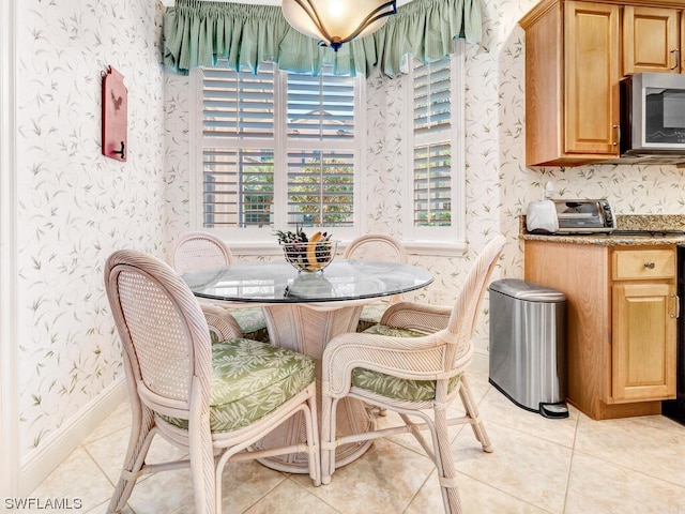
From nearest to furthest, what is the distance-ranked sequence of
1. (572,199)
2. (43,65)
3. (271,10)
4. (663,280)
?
(43,65) < (663,280) < (572,199) < (271,10)

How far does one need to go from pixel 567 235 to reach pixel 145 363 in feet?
7.74

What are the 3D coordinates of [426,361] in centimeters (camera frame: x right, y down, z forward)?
(27, 34, 117)

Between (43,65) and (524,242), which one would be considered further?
(524,242)

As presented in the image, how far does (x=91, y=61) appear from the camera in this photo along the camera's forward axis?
1.84m

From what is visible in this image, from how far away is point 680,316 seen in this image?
6.05 ft

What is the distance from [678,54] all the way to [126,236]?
3535mm

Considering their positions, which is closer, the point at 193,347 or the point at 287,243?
the point at 193,347

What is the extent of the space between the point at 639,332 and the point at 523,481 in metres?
1.03

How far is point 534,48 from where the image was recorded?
2342 mm

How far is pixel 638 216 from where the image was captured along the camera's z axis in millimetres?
2494

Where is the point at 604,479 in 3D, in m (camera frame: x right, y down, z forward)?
(1.04, 0.88, 1.43)

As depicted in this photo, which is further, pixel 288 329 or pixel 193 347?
pixel 288 329

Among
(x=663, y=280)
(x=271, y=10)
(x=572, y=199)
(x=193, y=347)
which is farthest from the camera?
(x=271, y=10)

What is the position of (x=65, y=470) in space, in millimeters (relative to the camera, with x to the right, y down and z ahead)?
(-1165, 899, 1515)

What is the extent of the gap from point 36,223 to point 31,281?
0.24 m

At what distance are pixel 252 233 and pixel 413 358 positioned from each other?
217 cm

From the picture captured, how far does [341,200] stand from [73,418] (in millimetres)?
2255

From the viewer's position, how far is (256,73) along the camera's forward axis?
2.86 m

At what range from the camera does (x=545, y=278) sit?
2291mm

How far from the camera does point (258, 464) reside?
60.4 inches

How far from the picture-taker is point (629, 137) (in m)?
2.13

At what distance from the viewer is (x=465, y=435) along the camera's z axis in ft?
5.72
